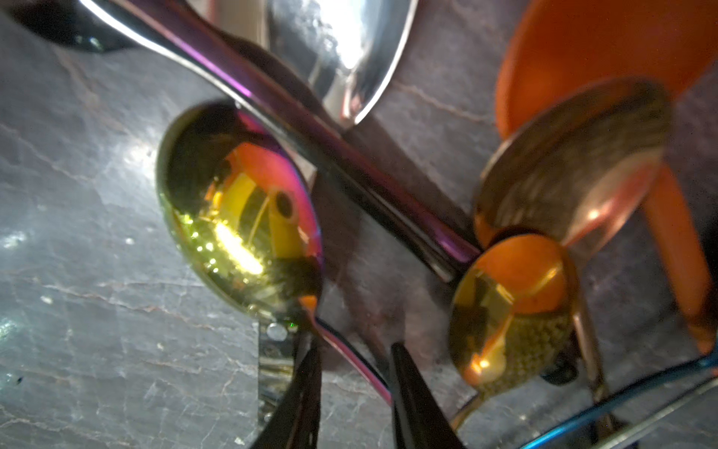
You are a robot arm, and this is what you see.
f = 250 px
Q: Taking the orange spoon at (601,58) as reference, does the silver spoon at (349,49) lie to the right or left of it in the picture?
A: left
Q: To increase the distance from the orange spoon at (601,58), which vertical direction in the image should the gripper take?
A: down
